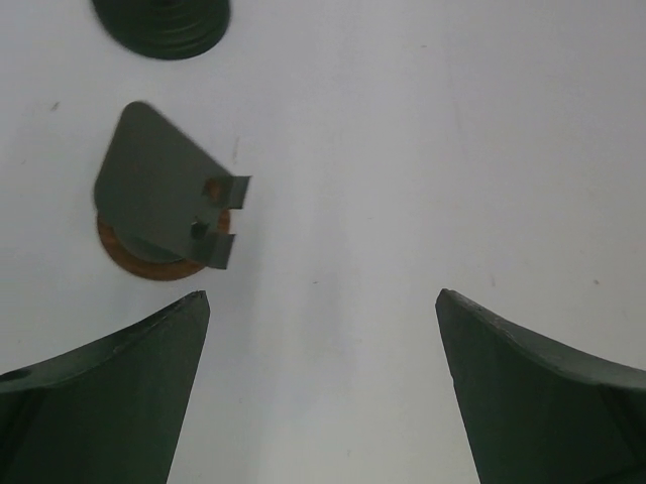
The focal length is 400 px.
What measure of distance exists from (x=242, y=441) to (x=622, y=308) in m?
0.344

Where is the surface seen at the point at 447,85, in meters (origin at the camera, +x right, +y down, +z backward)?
(0.116, -0.154, -0.376)

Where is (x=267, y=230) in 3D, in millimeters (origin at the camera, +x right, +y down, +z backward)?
(-46, -11, -308)

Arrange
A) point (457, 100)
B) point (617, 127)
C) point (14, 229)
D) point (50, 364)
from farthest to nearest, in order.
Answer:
point (617, 127) > point (457, 100) > point (14, 229) > point (50, 364)

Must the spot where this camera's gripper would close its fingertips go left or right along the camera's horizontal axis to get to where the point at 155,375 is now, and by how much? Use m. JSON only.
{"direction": "left", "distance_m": 0.044}

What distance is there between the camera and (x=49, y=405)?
2.56 inches

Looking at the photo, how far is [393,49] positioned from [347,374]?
0.980 feet

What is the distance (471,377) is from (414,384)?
0.198 meters

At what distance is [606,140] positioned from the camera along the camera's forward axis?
1.305ft

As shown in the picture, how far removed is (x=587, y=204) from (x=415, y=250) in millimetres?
188

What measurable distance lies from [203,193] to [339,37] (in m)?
0.216

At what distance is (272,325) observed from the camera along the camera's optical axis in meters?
0.290

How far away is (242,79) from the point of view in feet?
1.103

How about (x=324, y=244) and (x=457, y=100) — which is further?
(x=457, y=100)

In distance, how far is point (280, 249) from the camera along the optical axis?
1.003 feet

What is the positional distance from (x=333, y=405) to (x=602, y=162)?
13.82 inches

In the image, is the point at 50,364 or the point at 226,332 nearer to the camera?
the point at 50,364

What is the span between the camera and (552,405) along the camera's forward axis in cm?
7.4

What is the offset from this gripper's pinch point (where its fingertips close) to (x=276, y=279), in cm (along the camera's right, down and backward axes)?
(-3.6, 0.9, -15.0)

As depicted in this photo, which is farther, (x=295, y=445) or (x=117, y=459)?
(x=295, y=445)

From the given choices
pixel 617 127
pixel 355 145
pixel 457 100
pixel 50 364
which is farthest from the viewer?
pixel 617 127

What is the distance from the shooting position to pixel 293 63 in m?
0.350

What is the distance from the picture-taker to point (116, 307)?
0.897 feet

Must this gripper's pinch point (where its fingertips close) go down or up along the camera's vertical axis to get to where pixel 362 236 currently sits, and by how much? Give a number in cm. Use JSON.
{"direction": "up", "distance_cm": 2.5}

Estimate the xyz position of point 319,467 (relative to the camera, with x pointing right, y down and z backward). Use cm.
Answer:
(-0.5, 15.5, -27.3)

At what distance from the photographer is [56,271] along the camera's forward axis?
27.2 cm

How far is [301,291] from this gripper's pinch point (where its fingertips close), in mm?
153
